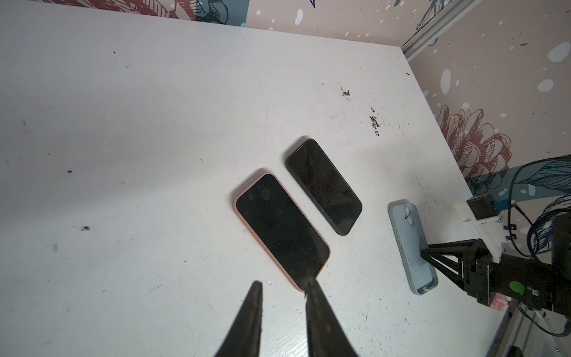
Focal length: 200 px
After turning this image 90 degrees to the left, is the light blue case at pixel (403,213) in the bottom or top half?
top
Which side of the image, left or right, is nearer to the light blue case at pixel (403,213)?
right
